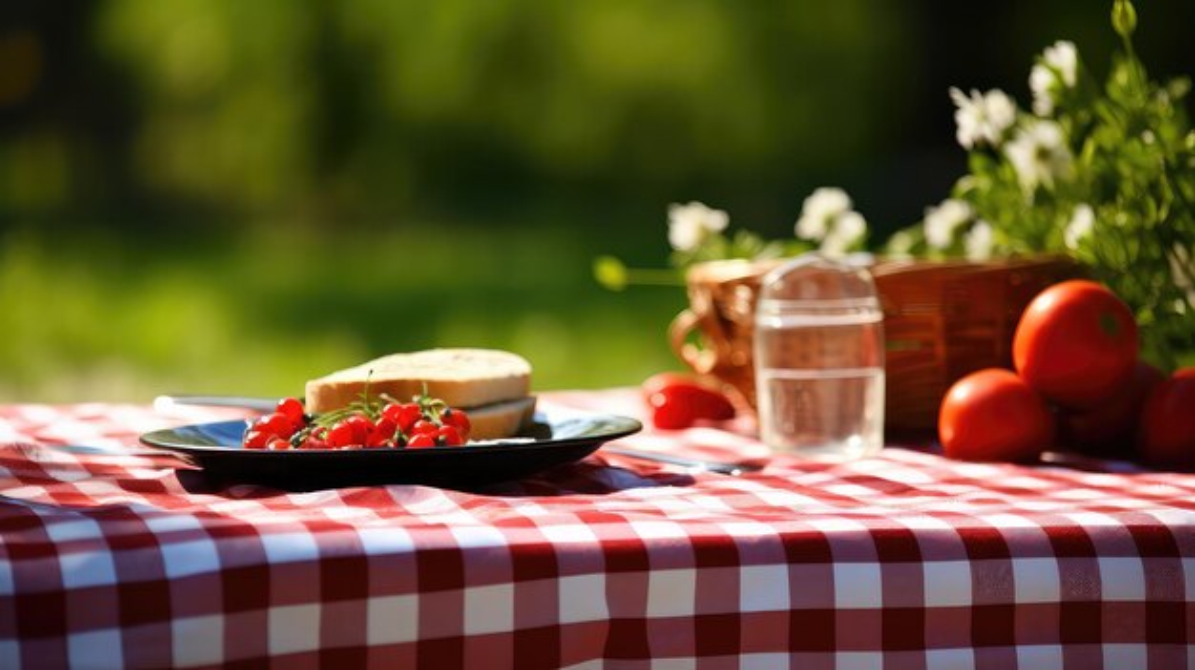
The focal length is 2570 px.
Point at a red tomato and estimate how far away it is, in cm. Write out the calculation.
Position in the image: (1075, 342)
Opposite edges: (1045, 396), (1108, 289)
Size in pixels = √((1108 - 1045)² + (396 - 289)²) = 124 px
True size ≈ 7.0 cm
Distance from the camera = focal length · true size / size in pixels = 2570 · 7.0 / 124 = 145.1 cm
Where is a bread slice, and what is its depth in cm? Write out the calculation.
Position in the image: (441, 380)
Opposite edges: (308, 382), (529, 390)
Size in pixels = √((529 - 308)² + (390 - 382)²) = 221 px
True size ≈ 12.1 cm
Distance from the camera = focal length · true size / size in pixels = 2570 · 12.1 / 221 = 140.7 cm
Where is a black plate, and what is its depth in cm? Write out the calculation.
Position in the image: (394, 462)
Opposite edges: (146, 443), (638, 428)
Size in pixels = √((638 - 146)² + (443 - 428)²) = 492 px
True size ≈ 24.1 cm
Distance from the camera = focal length · true size / size in pixels = 2570 · 24.1 / 492 = 125.9 cm
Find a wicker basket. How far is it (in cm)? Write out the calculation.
Position in the image: (915, 323)
Opposite edges: (670, 331), (1079, 273)
Size in pixels = √((1079 - 670)² + (331 - 273)²) = 413 px
True size ≈ 25.2 cm
Distance from the camera = focal length · true size / size in pixels = 2570 · 25.2 / 413 = 156.8 cm
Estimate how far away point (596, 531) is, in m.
1.137
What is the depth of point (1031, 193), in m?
1.648
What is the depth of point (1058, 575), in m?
1.155
